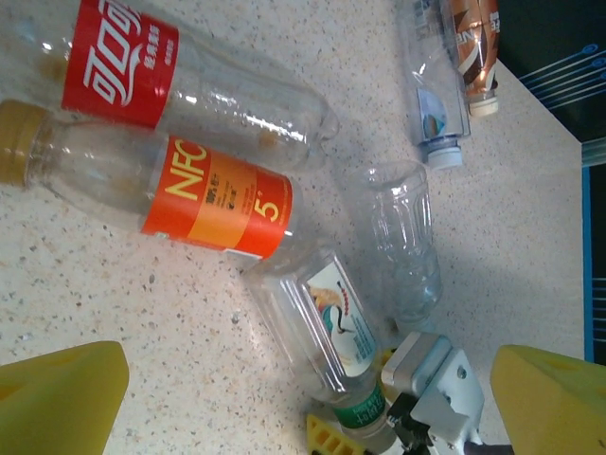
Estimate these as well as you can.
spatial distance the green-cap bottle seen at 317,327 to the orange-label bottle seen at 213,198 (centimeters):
10.1
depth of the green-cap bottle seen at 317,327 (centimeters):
22.8
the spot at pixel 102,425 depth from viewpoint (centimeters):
8.4
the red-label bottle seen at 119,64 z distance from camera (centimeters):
17.5
